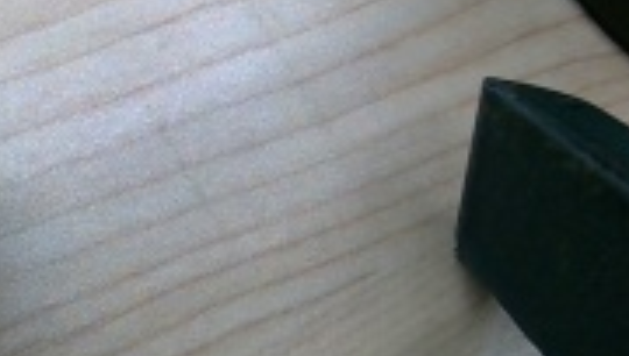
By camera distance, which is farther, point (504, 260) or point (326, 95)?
point (326, 95)

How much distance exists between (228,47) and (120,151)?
2.4cm

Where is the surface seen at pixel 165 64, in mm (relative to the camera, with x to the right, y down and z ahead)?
(-22, -17, 112)

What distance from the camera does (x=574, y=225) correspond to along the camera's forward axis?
8.3 centimetres

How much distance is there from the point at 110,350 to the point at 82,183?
2.4 cm

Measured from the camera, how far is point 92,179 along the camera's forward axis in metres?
0.102

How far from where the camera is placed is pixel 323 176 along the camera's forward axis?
11.0 cm

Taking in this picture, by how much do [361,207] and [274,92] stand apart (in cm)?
2.1

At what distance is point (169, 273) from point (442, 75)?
0.170 ft

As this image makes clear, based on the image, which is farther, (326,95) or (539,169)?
(326,95)

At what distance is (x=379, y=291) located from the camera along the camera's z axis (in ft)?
0.345

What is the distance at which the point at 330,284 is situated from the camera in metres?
0.104

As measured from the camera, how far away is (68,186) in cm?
10.1

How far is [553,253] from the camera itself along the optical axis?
3.38 inches

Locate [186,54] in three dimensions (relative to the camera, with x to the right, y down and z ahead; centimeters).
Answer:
(-1.9, -1.9, 11.3)

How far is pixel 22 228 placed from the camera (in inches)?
3.85

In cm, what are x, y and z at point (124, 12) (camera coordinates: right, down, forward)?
(-2.9, -2.6, 11.4)

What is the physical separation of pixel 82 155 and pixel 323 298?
0.038 m

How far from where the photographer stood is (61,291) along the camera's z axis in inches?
3.77
